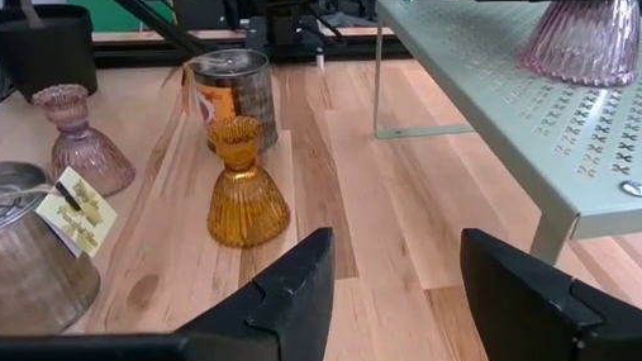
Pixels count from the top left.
1. Along the direction of approach, how far does the ribbed amber bell-shaped holder located at 250,214 lie ahead of the tips in inches?
about 7.9 inches
2. Which way is the ribbed amber bell-shaped holder located at 250,214 from the gripper, left or right?
left
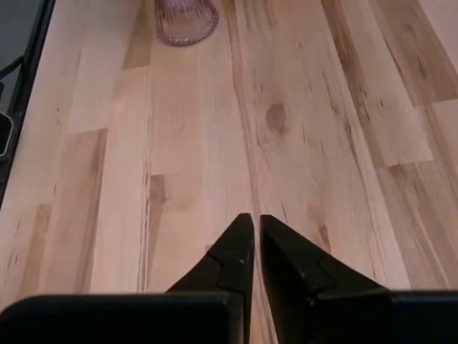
3. Along the direction of approach, how far does the amber ribbed holder located at 185,17 lie ahead of the tips in inches?
about 9.7 inches
4. Which way is the amber ribbed holder located at 185,17 from the gripper, left or right?
left
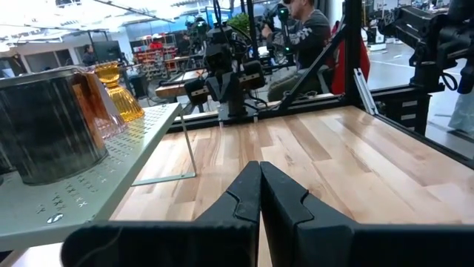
5. Along the direction of approach, how far does the shelf leg located at 188,175 lie ahead of the tips in inches?
about 13.4 inches
6. Which way is the shelf leg located at 188,175 from the gripper, left or right?
left
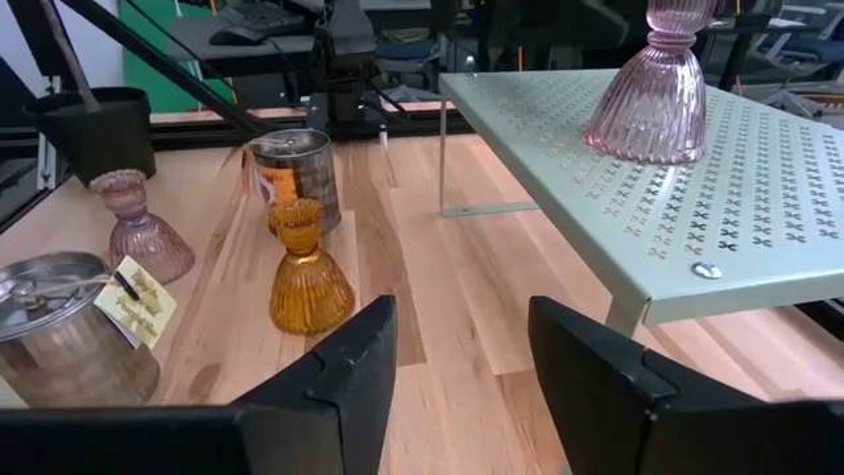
7. Along the direction of approach, how far does the ribbed amber bell-shaped holder located at 311,302 lie ahead of the tips in inches?
about 7.7 inches
8. Which way is the ribbed amber bell-shaped holder located at 311,302 from the gripper, left or right?
left
